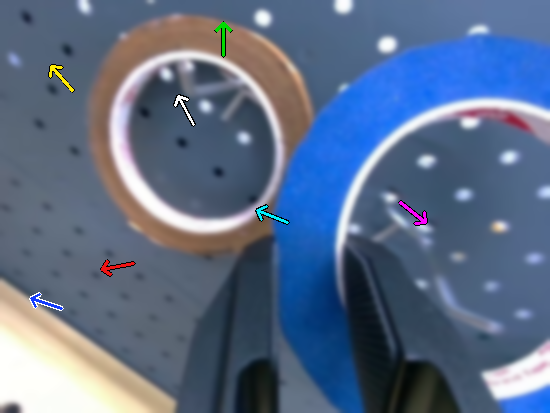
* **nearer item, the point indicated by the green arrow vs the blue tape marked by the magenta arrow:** point indicated by the green arrow
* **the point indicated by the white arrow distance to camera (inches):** 7
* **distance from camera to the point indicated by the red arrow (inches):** 10
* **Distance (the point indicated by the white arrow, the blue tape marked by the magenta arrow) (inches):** 5
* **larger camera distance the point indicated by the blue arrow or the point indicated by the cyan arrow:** point indicated by the blue arrow
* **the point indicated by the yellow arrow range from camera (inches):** 7
